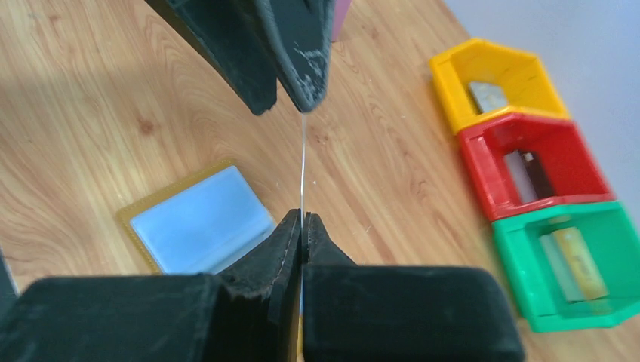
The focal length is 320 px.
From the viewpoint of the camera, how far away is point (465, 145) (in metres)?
0.409

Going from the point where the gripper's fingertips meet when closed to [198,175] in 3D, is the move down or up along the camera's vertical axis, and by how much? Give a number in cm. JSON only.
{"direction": "up", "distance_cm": 2.1}

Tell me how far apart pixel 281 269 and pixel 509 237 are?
0.359 m

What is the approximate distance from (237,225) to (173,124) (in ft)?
0.366

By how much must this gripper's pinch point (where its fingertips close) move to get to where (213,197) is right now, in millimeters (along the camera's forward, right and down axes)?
(118, -79, -3)

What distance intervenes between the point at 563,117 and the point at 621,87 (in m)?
0.117

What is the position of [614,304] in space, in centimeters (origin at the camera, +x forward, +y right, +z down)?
(34.9, 32.4, 13.6)

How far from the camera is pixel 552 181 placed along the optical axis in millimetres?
468

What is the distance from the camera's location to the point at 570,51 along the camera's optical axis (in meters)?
0.501

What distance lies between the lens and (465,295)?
3.2cm

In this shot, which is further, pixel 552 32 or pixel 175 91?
pixel 552 32

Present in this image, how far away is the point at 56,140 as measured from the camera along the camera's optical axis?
24.8cm

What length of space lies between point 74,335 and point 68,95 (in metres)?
0.310

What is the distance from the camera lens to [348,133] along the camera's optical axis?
0.376m

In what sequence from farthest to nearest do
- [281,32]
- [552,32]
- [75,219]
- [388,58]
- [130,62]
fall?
1. [552,32]
2. [388,58]
3. [130,62]
4. [75,219]
5. [281,32]

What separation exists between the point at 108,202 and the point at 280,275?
0.738ft

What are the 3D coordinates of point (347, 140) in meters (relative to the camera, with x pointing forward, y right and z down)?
(0.371, 0.035, -0.044)

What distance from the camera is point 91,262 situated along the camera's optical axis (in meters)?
0.225

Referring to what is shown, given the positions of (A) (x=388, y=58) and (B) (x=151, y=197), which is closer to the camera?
(B) (x=151, y=197)

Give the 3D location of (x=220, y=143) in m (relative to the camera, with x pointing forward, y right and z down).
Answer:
(0.304, -0.090, -0.033)

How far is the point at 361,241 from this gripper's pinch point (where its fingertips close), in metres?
0.186

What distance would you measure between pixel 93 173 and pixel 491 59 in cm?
51.3

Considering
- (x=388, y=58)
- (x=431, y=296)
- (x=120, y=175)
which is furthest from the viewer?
(x=388, y=58)

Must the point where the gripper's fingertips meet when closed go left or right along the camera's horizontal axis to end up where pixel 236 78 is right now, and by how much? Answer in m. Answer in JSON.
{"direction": "left", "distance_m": 0.030}

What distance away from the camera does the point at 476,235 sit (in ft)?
1.292

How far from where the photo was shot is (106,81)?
28.4 cm

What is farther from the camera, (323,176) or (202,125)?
(323,176)
